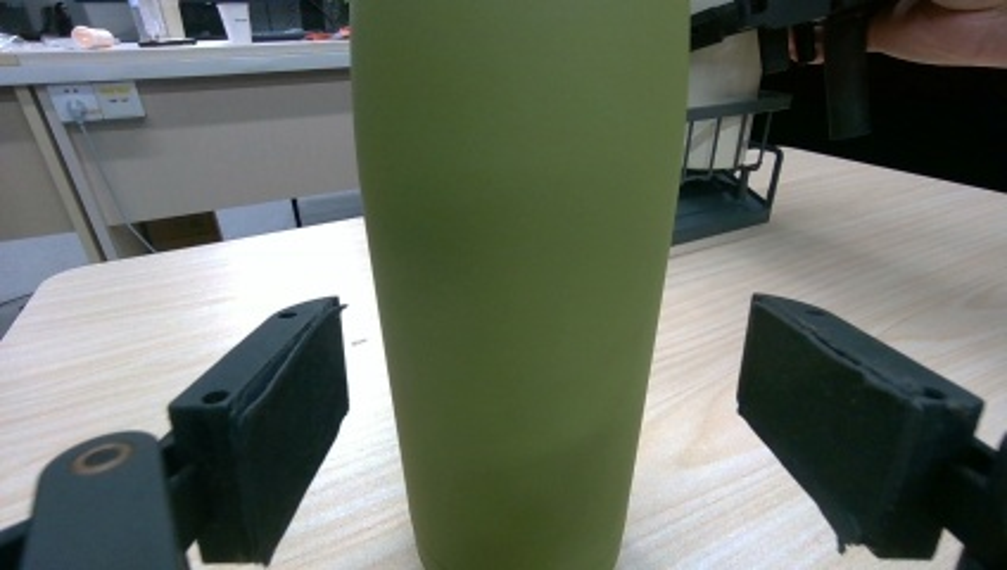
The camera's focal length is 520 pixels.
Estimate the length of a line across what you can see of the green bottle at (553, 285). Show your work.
True size ≈ 6.1 cm
Endpoints: (376, 285), (663, 285)
Size in pixels = 663 - 376 = 287 px
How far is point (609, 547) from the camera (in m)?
0.145
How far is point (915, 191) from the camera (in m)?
0.536
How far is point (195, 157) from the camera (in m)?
1.374
